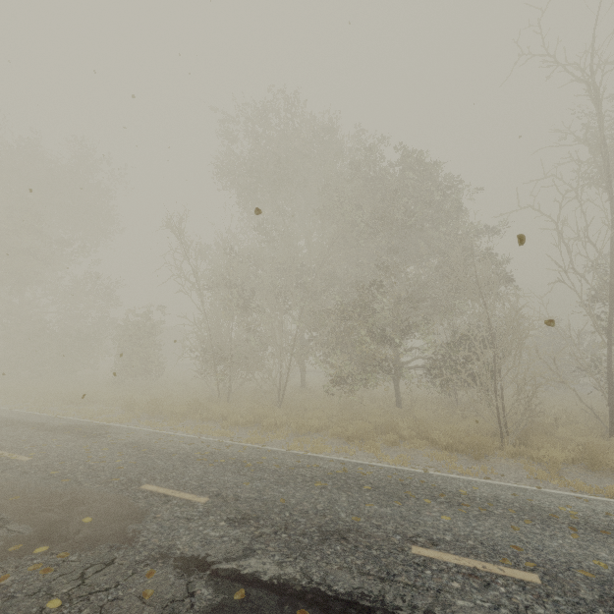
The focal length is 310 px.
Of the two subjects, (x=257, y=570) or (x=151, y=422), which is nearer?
(x=257, y=570)

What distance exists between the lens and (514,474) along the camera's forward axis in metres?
8.19

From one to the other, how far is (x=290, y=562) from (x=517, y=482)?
6.38 m

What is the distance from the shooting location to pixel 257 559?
4134 millimetres

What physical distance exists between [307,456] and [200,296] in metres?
10.4

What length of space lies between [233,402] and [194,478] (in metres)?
10.1

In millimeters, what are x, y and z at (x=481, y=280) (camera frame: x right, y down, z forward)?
(7240, -1105, 13091)

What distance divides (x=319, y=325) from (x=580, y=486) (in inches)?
441

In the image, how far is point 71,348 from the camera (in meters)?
23.9

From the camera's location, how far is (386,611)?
11.1 ft

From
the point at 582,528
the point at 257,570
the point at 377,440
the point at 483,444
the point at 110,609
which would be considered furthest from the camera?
the point at 377,440

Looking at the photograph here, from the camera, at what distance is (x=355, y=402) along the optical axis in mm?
16360

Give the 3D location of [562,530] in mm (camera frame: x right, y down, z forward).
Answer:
(4123, 3600, 5120)

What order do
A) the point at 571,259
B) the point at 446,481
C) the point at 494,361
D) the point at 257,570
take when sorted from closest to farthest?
the point at 257,570, the point at 446,481, the point at 494,361, the point at 571,259

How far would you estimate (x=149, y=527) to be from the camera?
15.7 ft

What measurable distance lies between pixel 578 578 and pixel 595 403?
2019cm

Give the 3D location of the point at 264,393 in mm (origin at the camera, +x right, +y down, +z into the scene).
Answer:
(-2455, 4994, 18177)

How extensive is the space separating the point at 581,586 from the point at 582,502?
327cm

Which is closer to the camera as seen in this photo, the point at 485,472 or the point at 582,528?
the point at 582,528

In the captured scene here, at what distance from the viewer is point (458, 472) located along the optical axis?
8.19m

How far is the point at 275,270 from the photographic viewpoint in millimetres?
18621

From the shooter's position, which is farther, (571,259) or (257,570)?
(571,259)

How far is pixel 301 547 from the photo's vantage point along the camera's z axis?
4401 millimetres
